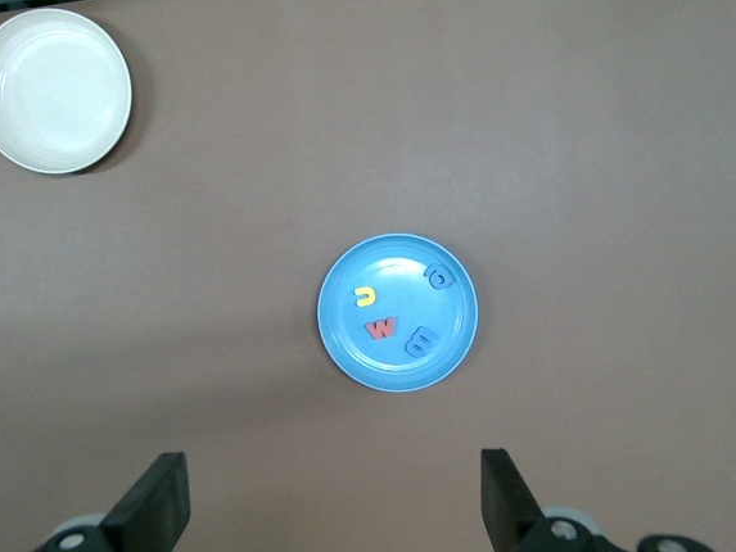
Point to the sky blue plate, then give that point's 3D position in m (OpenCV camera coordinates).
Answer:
(398,265), at (0.039, -0.014, 0.633)

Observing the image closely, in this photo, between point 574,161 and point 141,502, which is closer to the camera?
point 141,502

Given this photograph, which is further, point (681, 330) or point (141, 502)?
point (681, 330)

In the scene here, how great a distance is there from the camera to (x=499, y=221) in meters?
0.629

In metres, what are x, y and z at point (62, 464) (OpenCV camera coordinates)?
(-0.412, 0.253, 0.663)

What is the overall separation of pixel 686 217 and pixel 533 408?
1.017ft

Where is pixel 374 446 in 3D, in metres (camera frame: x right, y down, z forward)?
(0.008, 0.223, 0.650)

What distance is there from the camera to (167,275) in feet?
2.112

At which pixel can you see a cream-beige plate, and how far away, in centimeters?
(52, 146), 62.9 centimeters

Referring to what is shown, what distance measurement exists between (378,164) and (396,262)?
12.5 centimetres

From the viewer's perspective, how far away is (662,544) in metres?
0.098

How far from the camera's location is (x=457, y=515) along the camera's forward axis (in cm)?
65.3

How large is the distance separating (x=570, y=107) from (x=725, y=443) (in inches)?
18.79

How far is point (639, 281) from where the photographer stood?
0.628m

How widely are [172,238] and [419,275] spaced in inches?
12.63

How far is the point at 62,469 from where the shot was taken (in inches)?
26.11

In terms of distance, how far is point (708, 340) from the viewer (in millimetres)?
630

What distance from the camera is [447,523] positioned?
65.4 cm
